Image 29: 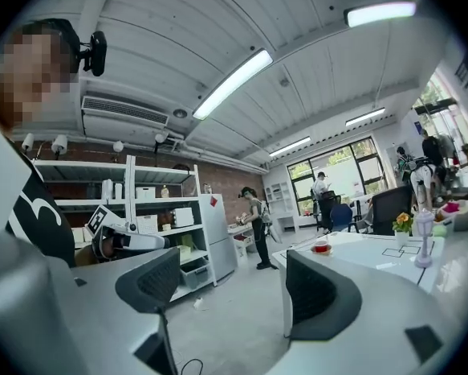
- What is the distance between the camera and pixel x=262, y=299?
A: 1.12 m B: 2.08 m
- A: 1.12 m
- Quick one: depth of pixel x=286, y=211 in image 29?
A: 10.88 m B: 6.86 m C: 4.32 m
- C: 4.32 m
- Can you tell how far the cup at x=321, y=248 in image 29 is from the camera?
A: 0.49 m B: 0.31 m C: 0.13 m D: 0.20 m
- A: 0.49 m
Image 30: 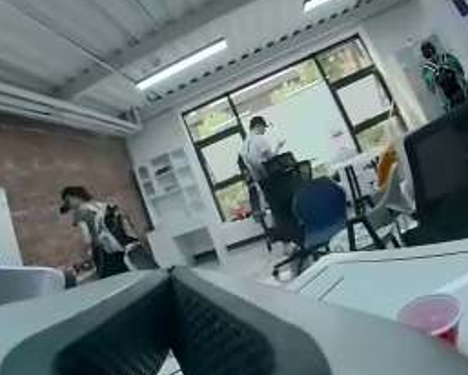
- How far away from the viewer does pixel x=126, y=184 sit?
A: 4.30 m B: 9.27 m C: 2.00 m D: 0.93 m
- A: 4.30 m
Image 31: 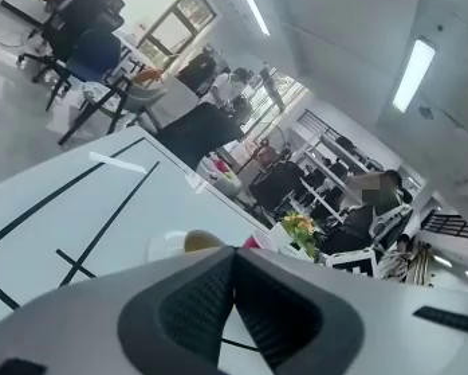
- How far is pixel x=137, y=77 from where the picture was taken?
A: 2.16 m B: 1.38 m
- A: 2.16 m
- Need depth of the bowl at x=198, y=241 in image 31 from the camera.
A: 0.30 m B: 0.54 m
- A: 0.30 m
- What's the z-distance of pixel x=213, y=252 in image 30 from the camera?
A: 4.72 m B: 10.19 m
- A: 4.72 m
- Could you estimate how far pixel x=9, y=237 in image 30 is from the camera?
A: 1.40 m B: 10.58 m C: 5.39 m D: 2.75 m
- A: 1.40 m
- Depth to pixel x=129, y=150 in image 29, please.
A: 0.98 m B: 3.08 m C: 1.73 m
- C: 1.73 m
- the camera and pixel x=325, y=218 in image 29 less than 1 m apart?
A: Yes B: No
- B: No
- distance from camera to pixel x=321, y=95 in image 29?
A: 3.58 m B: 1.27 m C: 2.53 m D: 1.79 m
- D: 1.79 m
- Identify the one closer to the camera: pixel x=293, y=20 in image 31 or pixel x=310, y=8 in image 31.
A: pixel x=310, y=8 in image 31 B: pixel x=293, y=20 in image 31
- A: pixel x=310, y=8 in image 31
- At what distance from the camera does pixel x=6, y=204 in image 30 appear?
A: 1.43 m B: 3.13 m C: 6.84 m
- A: 1.43 m
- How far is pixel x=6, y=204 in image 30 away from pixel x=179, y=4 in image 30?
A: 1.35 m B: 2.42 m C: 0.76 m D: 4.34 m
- B: 2.42 m
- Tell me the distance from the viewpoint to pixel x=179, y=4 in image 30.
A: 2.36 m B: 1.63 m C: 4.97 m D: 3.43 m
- A: 2.36 m
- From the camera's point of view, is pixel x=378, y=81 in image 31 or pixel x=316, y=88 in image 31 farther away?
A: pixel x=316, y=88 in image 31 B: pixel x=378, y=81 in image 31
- A: pixel x=316, y=88 in image 31
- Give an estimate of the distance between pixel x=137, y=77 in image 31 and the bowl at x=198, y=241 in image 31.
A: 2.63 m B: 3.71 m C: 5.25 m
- A: 2.63 m
